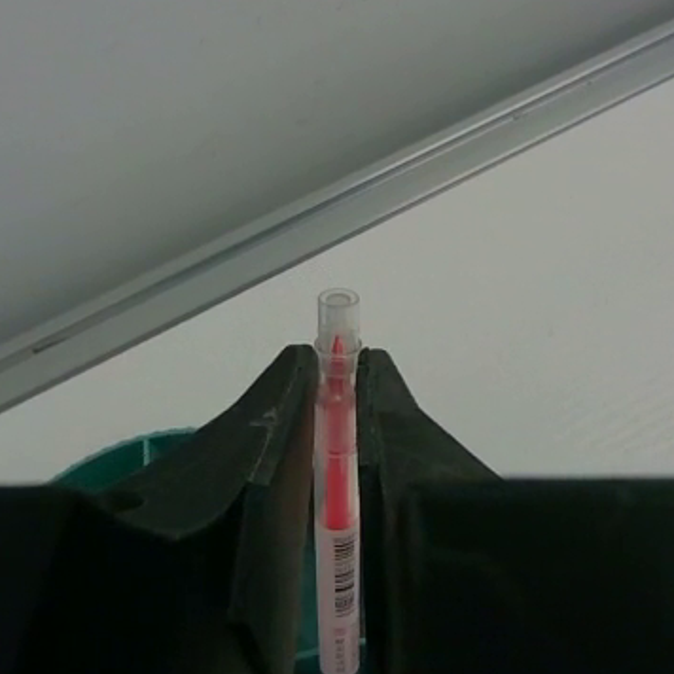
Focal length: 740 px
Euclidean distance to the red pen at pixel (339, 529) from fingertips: 0.036 metres
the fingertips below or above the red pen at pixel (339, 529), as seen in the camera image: above
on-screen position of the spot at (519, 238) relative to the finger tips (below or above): above
